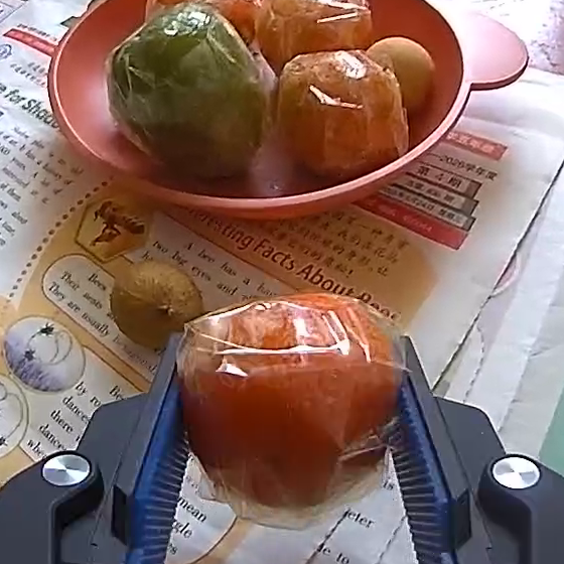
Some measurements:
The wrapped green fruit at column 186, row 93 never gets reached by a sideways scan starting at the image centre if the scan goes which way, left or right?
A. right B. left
A
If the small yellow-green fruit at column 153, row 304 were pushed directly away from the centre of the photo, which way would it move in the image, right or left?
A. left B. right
A
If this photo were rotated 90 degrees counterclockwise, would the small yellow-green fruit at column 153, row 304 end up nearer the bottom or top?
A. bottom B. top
A
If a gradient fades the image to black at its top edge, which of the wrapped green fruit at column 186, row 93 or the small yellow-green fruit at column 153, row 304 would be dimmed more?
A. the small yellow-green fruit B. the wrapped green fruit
B
